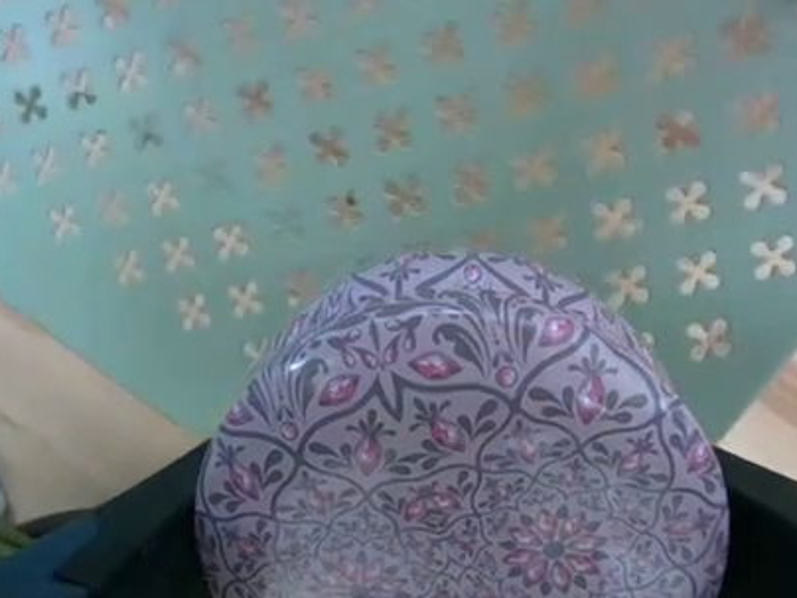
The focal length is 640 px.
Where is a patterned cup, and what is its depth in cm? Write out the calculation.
Pixel: (464, 527)
Edges: (202, 480), (721, 480)
Apparent span = 721 - 202 = 519 px
Real span ≈ 6.0 cm
Distance = focal length * real span / apparent span = 640 * 6.0 / 519 = 7.4 cm
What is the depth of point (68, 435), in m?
0.305
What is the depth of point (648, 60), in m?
0.099
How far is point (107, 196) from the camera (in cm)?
12.6
